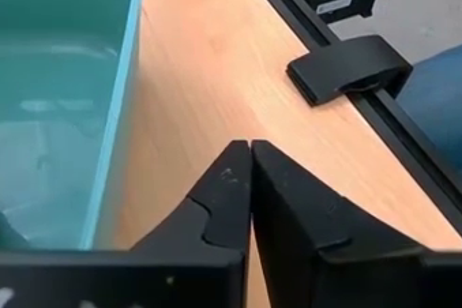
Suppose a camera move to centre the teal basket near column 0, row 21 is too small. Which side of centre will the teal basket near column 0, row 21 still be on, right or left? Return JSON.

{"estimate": "left"}

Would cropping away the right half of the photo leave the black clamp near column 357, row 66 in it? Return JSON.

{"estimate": "no"}

